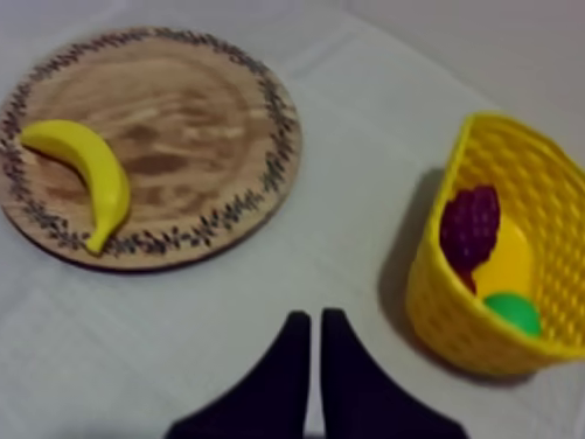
(1) I want to know how far the spot at x=389, y=157 is from the camera. (Unit: metres) Roughly is fine.
Solution: 0.46 m
(2) How far back from the lens is the spot at x=119, y=95? (Unit: metres) Roughly is fine.
Solution: 0.42 m
(3) What distance is the spot at x=320, y=65 from the camera at? (Unit: metres) Roughly is fine.
Solution: 0.51 m
(4) Looking at this photo, is the spot at x=402, y=179 or the spot at x=297, y=256 farther from where the picture was taken?
Solution: The spot at x=402, y=179
(5) By what amount is the spot at x=335, y=56 deeper than the spot at x=565, y=408? (Unit: metres) Roughly is fine.
Solution: 0.18 m
